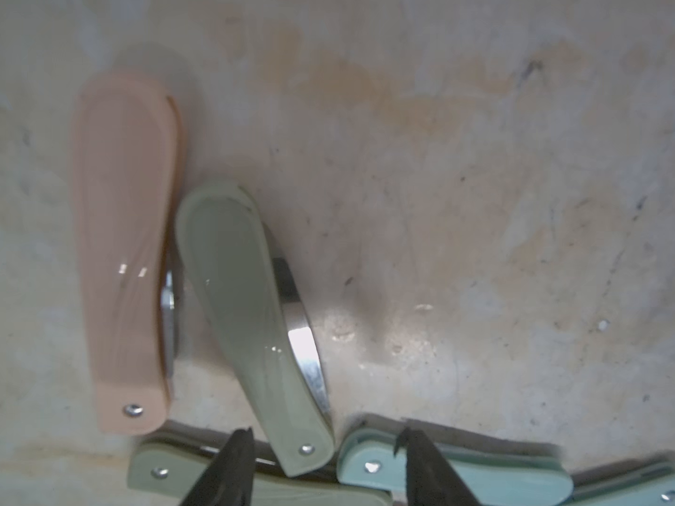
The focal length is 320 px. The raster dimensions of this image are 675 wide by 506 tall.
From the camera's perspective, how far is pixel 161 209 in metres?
0.08

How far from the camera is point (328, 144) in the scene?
8.0 centimetres

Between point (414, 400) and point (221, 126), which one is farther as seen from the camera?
point (414, 400)

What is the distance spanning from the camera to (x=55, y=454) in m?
0.11

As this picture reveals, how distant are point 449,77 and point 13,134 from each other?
10.4 centimetres

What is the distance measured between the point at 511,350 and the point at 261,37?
0.379 feet

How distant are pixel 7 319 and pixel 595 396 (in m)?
0.20

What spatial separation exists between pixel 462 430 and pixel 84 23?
0.16 m

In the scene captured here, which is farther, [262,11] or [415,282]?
[415,282]

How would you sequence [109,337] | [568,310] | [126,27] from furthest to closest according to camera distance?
1. [568,310]
2. [109,337]
3. [126,27]

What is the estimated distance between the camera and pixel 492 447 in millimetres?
132

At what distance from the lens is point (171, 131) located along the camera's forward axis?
2.85 inches

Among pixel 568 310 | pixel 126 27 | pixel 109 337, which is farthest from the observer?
pixel 568 310

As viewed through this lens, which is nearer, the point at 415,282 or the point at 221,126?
the point at 221,126

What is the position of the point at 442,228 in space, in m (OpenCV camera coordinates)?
(0.029, -0.006, 0.092)

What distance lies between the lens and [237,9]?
2.66 inches

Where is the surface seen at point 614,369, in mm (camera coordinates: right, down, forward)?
(101, 40, 121)

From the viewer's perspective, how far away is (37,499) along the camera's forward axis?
11.7 cm

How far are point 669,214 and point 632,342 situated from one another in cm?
4.4

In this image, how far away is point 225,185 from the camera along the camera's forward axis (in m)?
0.08

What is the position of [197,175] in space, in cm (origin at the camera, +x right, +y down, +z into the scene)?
(-3.6, -1.8, 7.9)

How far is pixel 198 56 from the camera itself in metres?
0.07

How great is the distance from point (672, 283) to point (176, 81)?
0.513 feet
